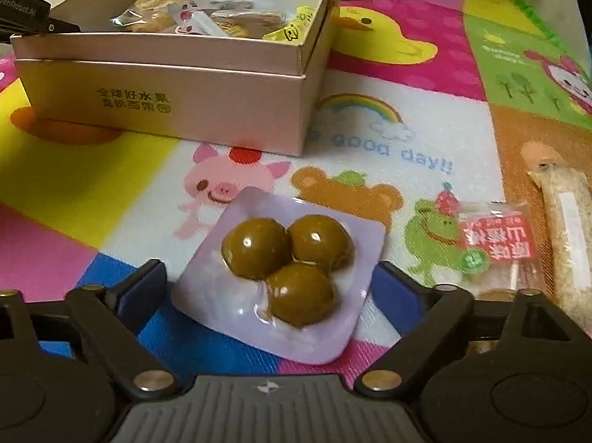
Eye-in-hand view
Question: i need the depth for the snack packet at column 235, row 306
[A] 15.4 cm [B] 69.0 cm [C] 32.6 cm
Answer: A

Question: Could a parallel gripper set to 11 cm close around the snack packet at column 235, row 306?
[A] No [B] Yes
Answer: B

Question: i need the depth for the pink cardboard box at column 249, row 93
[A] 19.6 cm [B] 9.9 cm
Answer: A

